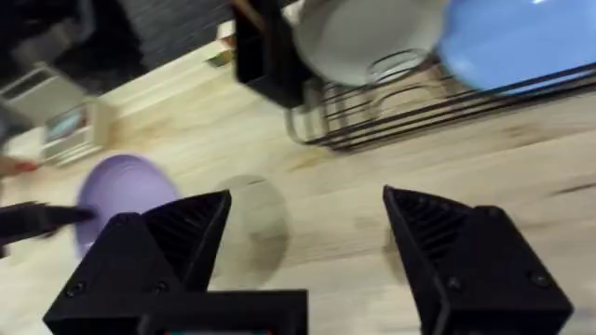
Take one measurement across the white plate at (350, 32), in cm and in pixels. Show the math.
True size ≈ 17.4 cm
Edge pixels: (295, 42), (436, 42)
Apparent size = 436 - 295 = 141 px
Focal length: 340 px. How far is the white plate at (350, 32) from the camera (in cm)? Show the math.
Distance from the camera = focal length · true size / apparent size = 340 · 17.4 / 141 = 42.0 cm
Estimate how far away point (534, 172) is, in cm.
37.8
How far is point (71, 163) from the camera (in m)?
0.794
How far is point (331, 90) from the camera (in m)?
0.525
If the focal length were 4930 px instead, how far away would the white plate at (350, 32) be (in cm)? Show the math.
Distance from the camera = focal length · true size / apparent size = 4930 · 17.4 / 141 = 608.4 cm
